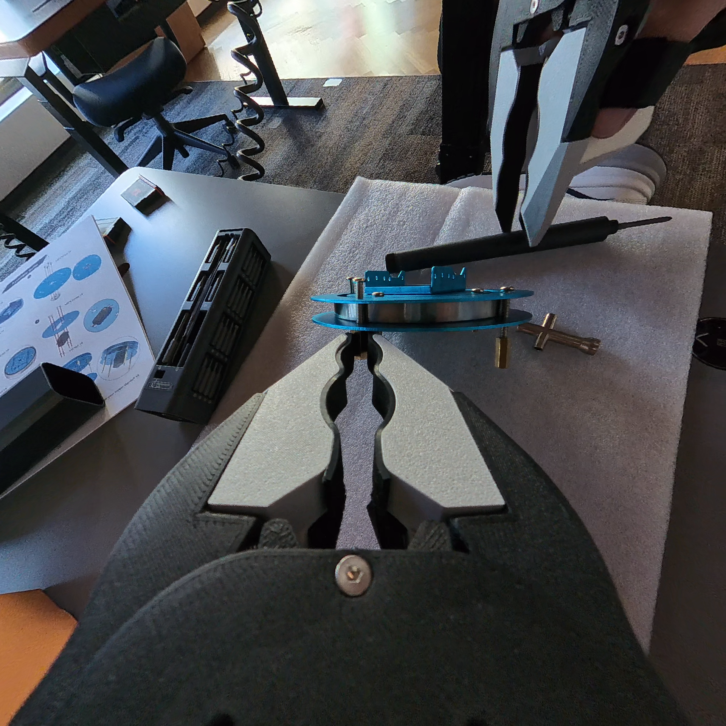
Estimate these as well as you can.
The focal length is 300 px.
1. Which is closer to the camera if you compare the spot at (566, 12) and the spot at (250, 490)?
the spot at (250, 490)
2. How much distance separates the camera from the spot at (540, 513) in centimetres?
6.3 centimeters
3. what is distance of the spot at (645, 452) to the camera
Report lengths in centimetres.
16.3 centimeters
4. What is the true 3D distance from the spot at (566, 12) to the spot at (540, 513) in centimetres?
21.2 centimeters
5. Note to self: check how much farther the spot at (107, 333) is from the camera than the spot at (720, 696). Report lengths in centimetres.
18.4 centimeters
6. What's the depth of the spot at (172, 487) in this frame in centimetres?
6.8 centimeters
